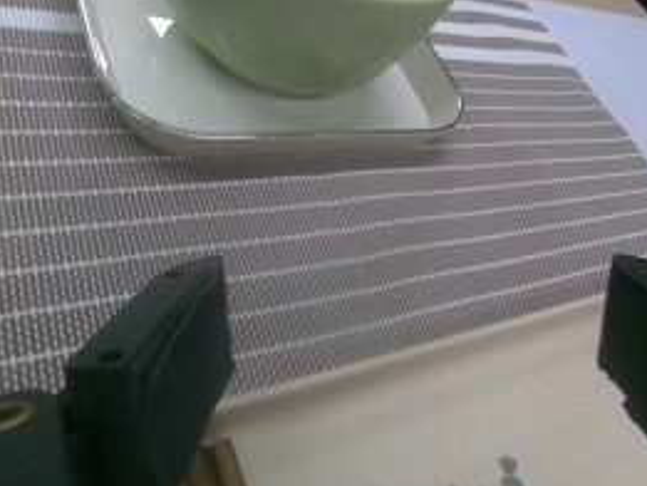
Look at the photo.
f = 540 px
the square white plate at x=211, y=117 distance to camera - 8.2 in
depth at the green bowl at x=323, y=6 - 6.5 in
camera-to-spot at x=440, y=30 distance - 12.2 in
excess range of the spot at x=459, y=273 relative to the spot at x=449, y=484 - 2.1 in
farther item, the spot at x=132, y=80 vs the spot at x=348, y=375 - The spot at x=132, y=80
